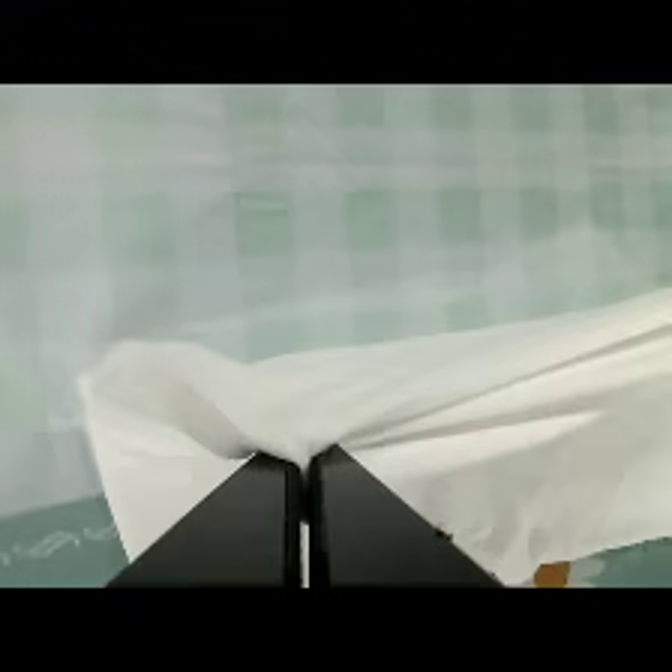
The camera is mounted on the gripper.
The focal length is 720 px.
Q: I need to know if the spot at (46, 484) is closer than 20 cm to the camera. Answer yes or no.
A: No
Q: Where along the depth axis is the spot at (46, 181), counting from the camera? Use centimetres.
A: Approx. 36.9 cm
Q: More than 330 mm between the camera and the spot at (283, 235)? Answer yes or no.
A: Yes
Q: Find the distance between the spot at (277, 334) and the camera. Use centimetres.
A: Approx. 42.8 cm
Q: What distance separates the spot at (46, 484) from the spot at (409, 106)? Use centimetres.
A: Approx. 32.0 cm
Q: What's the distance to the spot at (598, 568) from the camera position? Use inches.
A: Approx. 21.8 in
